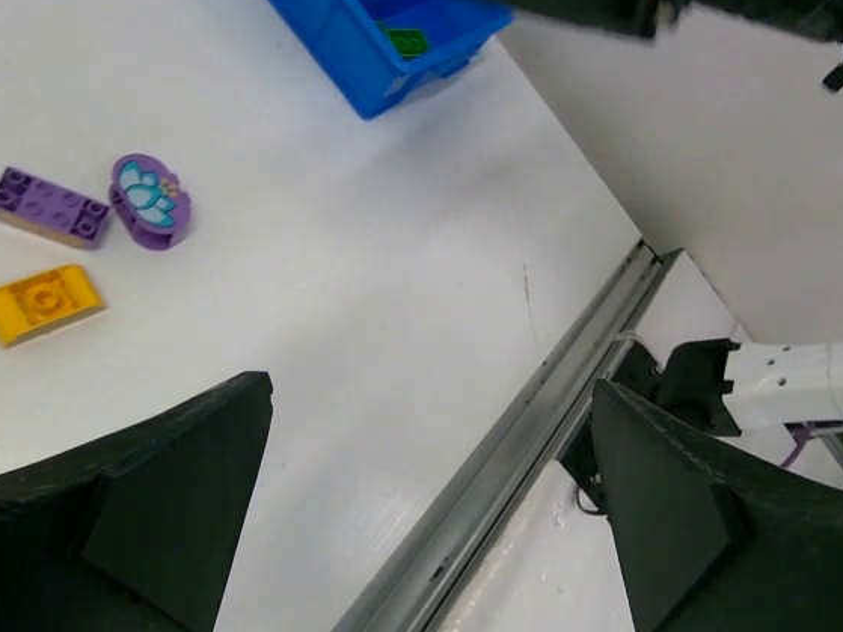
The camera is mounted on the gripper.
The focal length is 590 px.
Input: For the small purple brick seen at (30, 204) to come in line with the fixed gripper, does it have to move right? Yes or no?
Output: yes
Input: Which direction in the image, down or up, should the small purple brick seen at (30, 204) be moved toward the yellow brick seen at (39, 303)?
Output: down
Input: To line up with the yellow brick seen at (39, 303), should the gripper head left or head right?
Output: left
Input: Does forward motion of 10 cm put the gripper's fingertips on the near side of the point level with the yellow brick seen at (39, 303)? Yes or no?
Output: yes
